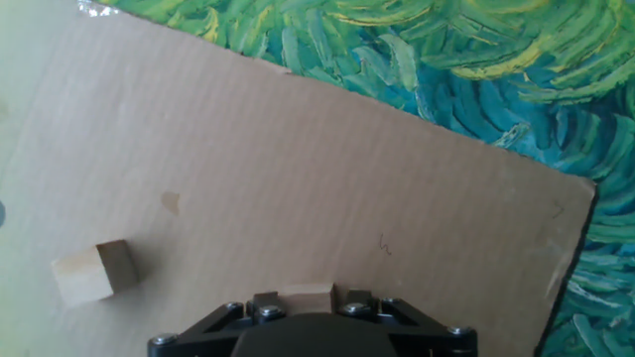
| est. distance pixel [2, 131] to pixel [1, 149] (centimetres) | 1 |
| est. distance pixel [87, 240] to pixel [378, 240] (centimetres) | 14 |
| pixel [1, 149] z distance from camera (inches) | 9 |
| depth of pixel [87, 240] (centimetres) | 21 |
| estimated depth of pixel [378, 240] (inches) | 8 |
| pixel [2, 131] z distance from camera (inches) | 9 |
